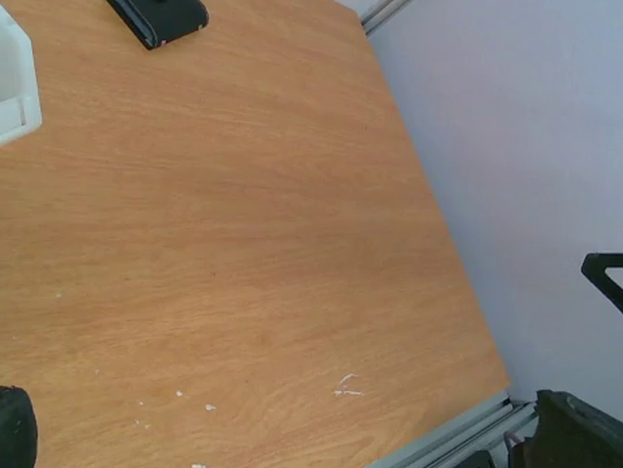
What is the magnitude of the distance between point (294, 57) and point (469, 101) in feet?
1.054

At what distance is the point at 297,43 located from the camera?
77.2cm

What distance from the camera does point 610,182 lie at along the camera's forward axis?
0.759m

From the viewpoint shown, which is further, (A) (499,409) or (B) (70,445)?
(A) (499,409)

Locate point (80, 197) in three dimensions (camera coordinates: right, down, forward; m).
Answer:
(-0.185, -0.029, 0.409)

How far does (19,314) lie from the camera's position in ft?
1.116

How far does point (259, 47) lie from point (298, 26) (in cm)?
13.5

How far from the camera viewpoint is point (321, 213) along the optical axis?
0.635m

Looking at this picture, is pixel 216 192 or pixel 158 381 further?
pixel 216 192

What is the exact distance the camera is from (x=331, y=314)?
1.873ft

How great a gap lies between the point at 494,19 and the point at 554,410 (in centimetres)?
90.1

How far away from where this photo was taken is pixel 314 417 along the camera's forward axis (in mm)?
494

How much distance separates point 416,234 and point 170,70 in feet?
1.379

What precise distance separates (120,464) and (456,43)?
825 mm

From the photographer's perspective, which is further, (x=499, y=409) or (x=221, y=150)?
(x=499, y=409)

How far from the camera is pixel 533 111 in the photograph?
0.825m

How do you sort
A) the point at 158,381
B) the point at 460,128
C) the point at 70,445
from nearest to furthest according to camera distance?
the point at 70,445, the point at 158,381, the point at 460,128

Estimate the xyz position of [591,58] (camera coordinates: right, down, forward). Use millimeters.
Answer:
(398, -250, 773)

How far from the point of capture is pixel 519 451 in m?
0.543

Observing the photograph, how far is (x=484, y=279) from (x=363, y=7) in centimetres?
54.5

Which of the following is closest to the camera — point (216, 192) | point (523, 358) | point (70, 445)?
point (70, 445)

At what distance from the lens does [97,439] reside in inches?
13.57

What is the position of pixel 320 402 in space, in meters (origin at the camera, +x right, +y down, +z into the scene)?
(0.008, 0.161, 0.508)
